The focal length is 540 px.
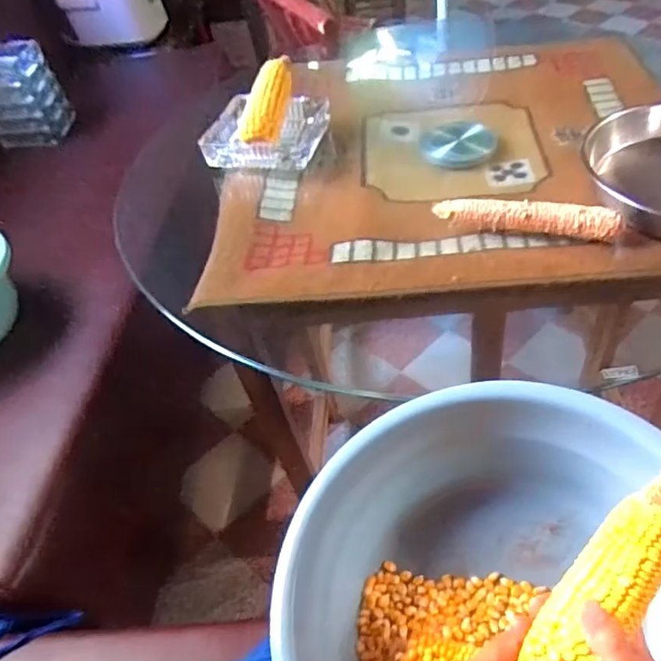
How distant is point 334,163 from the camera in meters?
0.827

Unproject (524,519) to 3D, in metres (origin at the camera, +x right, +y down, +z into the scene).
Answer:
(0.184, 0.180, 0.473)

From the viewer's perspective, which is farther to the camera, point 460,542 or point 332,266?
point 332,266

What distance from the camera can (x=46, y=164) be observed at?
59.47 inches

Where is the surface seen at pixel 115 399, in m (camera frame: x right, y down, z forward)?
(-0.341, 0.120, 0.937)

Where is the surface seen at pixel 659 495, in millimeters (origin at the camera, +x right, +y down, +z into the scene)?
(218, 109, 318)

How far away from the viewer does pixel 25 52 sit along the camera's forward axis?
137.0 cm

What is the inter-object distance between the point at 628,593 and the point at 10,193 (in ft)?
4.869

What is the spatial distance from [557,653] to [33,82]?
1505 millimetres

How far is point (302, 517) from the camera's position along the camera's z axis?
1.372 ft

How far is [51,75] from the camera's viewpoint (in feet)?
4.670

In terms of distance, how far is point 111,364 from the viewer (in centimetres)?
93.1

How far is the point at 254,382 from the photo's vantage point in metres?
0.722

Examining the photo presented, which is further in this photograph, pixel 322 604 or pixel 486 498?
pixel 486 498

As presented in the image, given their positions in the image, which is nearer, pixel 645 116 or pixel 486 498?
pixel 486 498

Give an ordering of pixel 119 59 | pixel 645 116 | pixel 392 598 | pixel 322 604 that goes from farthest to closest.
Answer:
1. pixel 119 59
2. pixel 645 116
3. pixel 392 598
4. pixel 322 604

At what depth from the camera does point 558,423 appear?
1.421 ft

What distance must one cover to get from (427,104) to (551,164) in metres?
0.258

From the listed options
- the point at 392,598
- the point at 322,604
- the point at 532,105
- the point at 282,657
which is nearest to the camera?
the point at 282,657

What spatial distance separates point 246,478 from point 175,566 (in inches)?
9.07

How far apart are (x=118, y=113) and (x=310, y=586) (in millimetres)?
1604

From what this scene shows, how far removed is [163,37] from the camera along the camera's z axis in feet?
5.786

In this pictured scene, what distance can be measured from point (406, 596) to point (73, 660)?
399 mm
